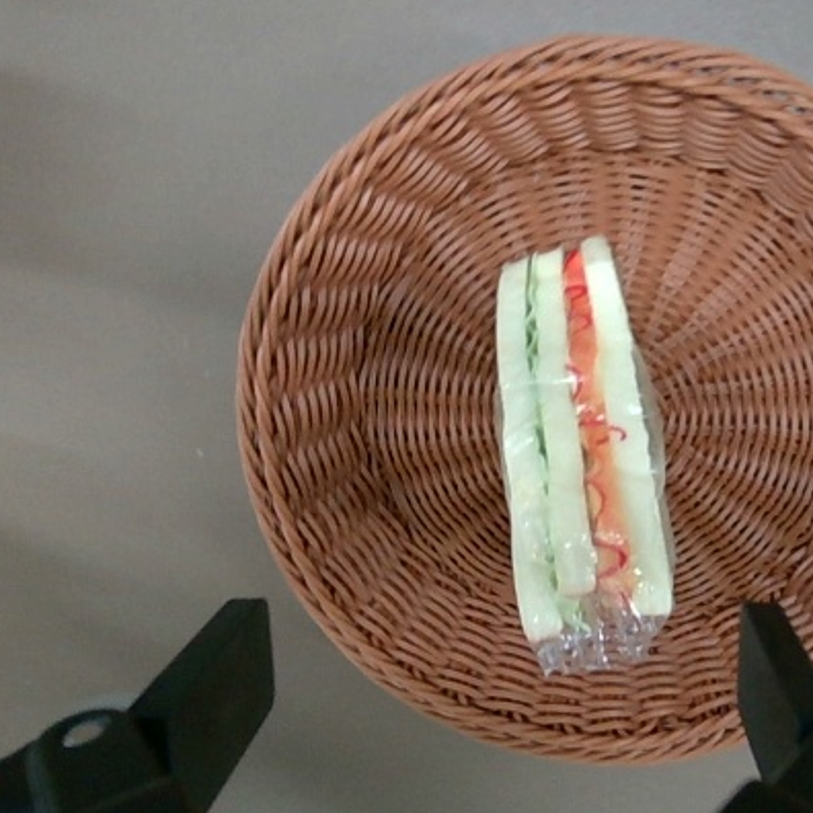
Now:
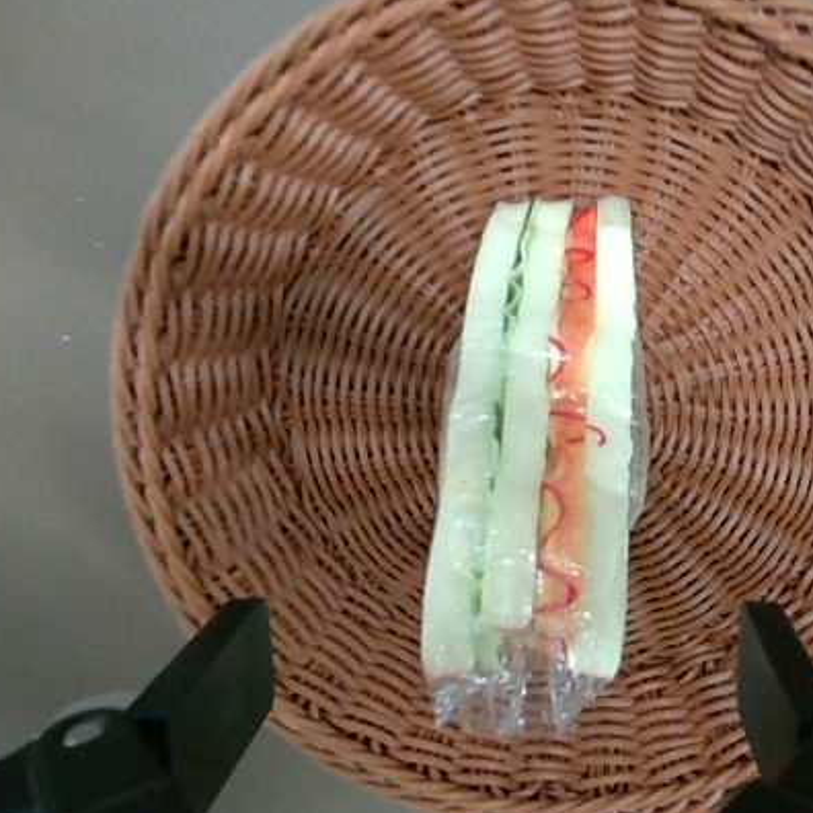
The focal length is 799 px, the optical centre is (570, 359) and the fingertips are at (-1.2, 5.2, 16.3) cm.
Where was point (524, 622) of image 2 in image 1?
[591, 587]
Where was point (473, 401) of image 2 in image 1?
[518, 430]
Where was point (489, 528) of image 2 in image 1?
[550, 523]
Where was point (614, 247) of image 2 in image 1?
[601, 279]
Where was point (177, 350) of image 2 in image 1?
[285, 385]
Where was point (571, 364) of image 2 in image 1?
[587, 382]
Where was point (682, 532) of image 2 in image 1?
[722, 488]
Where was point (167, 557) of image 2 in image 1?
[292, 553]
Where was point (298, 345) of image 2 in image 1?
[384, 365]
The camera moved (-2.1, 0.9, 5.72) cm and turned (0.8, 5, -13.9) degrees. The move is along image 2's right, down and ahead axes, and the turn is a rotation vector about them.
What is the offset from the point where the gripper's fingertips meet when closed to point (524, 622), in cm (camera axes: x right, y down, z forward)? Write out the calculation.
Match in image 1: (591, 587)
Lens distortion: small
Corrected for the turn = (591, 587) rotated by (-0.8, -5, 13.9) degrees = (465, 590)
Shift in x = 465 - 524 = -59 px
Pixels from centre = 465 - 570 = -105 px
Depth = (focal length * move right - pixels from centre * move ahead) / shift = (799 * (-2.1) - (-105) * 5.72) / (-59) = (-1677.9 - (-600.6)) / (-59) = -1077.3 / (-59) = 18.3 cm
Right of the camera = (x - centre x) * depth / focal length = (524 - 570) * 18.3 / 799 = -1.1 cm
Down from the camera = (y - centre y) * depth / focal length = (622 - 359) * 18.3 / 799 = 6.0 cm
Offset = (right, down, depth) - fingertips = (-1.1, 6.0, 18.3) - (-1.2, 5.2, 16.3) = (0.1, 0.8, 2.0) cm
If I closed now, would that point be between the fingertips? no
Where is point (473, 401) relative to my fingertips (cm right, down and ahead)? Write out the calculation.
Match in image 1: (518, 430)
Lens distortion: small
Corrected for the turn = (518, 430) rotated by (-0.8, -5, 13.9) degrees = (431, 419)
Shift in x = 431 - 473 = -42 px
Pixels from centre = 431 - 570 = -139 px
Depth = (focal length * move right - pixels from centre * move ahead) / shift = (799 * (-2.1) - (-139) * 5.72) / (-42) = (-1677.9 - (-795.08)) / (-42) = -882.82 / (-42) = 21.0 cm
Right of the camera = (x - centre x) * depth / focal length = (473 - 570) * 21.0 / 799 = -2.5 cm
Down from the camera = (y - centre y) * depth / focal length = (401 - 359) * 21.0 / 799 = 1.1 cm
Offset = (right, down, depth) - fingertips = (-2.5, 1.1, 21.0) - (-1.2, 5.2, 16.3) = (-1.3, -4.1, 4.7) cm
If I closed now, would that point be between the fingertips? no
